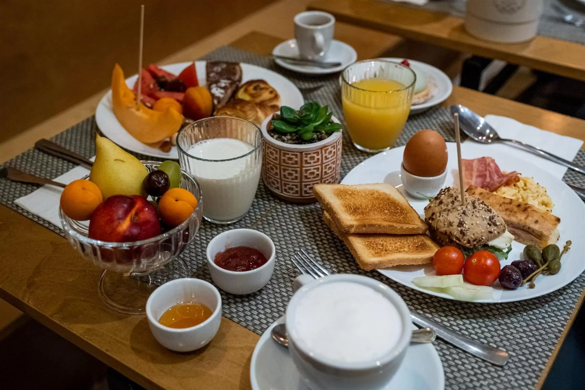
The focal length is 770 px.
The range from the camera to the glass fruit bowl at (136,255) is 62.2 cm.
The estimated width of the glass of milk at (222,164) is 7.6 cm.
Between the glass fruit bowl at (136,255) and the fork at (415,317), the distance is 23.4 cm.
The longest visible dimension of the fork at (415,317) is 19.3 cm.
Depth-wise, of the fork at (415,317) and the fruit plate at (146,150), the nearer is the fork.
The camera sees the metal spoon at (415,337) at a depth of 60.4 cm.
